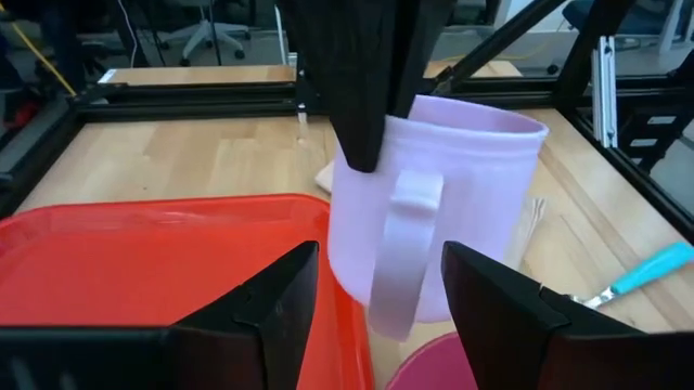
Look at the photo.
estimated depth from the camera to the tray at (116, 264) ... 0.326 m.
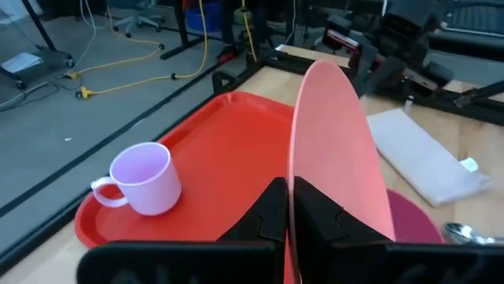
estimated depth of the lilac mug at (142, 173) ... 0.408 m.
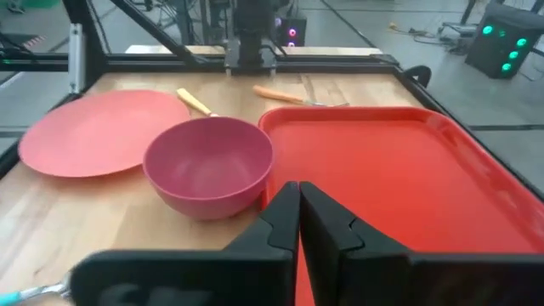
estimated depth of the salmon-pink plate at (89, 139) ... 0.451 m.
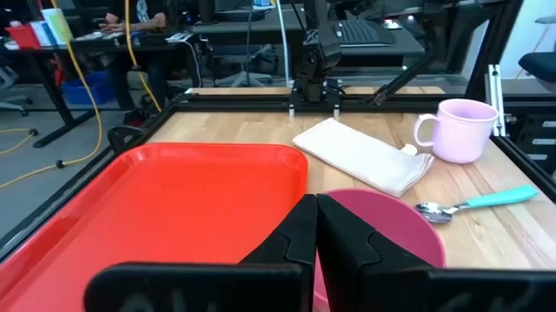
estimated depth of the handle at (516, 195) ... 0.404 m.
